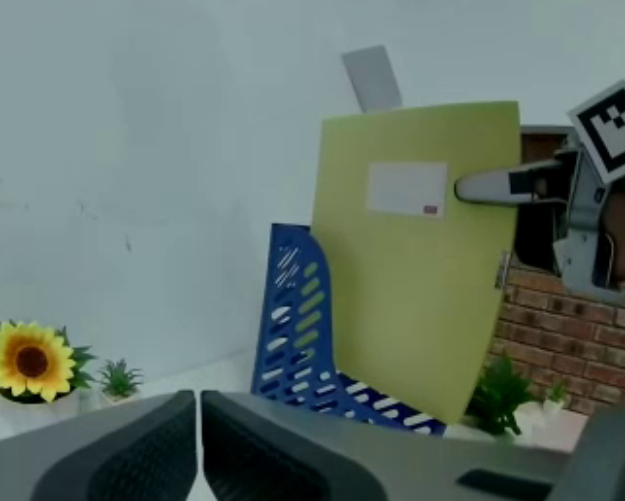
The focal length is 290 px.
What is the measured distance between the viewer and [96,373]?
0.348 metres

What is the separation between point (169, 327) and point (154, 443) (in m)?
0.457

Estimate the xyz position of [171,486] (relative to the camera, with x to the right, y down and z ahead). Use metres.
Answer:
(-0.039, 0.079, 0.073)

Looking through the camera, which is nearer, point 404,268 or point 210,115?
point 404,268

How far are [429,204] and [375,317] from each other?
0.450 feet

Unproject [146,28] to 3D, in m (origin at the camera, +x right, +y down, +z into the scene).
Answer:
(-0.239, -0.381, 0.363)

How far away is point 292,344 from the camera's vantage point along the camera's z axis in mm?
391

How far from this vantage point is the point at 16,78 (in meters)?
0.212

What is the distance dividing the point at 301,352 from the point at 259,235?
1.039 ft

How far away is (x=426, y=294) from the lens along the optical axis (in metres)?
0.330

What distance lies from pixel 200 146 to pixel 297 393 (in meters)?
0.433

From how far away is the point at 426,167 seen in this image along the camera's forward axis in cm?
32.7

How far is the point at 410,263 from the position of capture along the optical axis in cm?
33.9

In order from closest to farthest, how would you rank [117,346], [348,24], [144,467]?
[144,467] < [117,346] < [348,24]

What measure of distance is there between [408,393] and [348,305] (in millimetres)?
121

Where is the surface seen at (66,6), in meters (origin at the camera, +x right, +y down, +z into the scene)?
(-0.312, -0.372, 0.246)

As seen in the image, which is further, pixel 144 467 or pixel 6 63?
pixel 6 63

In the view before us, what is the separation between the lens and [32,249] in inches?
10.25

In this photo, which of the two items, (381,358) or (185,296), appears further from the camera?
(185,296)

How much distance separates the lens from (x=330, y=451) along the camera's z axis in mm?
72

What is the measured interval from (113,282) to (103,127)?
0.795 feet

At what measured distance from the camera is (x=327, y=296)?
37.4 cm

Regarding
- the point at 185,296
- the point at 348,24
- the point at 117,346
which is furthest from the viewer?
the point at 348,24
